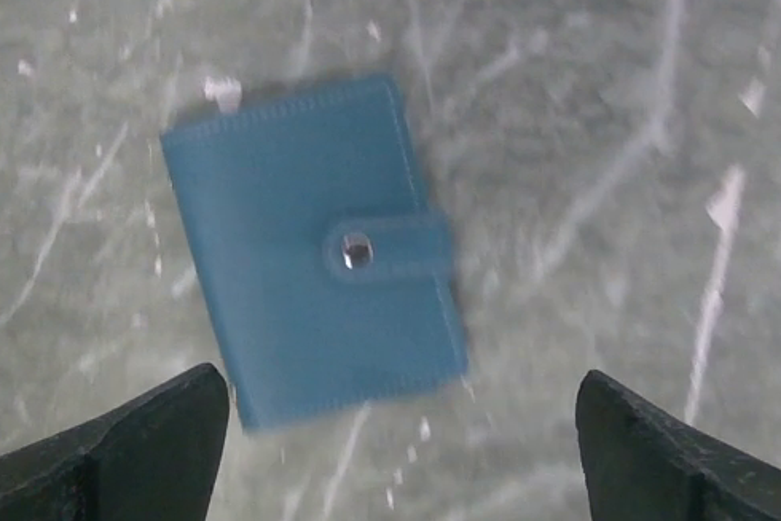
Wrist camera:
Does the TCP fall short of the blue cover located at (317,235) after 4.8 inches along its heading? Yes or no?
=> No
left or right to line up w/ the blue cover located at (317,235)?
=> That's left.
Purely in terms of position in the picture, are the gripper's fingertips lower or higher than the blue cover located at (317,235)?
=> The gripper's fingertips are lower in the picture.
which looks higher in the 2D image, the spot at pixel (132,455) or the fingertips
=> In the 2D image, the fingertips appear higher than the spot at pixel (132,455).
